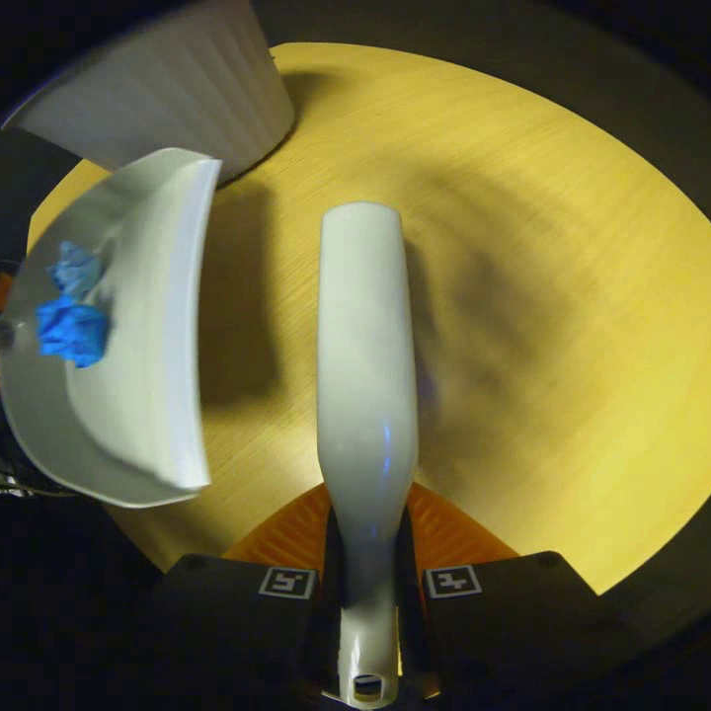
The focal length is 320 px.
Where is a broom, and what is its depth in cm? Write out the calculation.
Location: (365, 355)
Edges: (318, 456), (417, 456)
Apparent span = 417 − 318 = 99 px
Actual span ≈ 3.1 cm
Depth = focal length × actual span / apparent span = 320 × 3.1 / 99 = 10.0 cm
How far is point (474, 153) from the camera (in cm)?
17.0
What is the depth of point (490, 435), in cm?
17.2
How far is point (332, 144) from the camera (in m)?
0.18
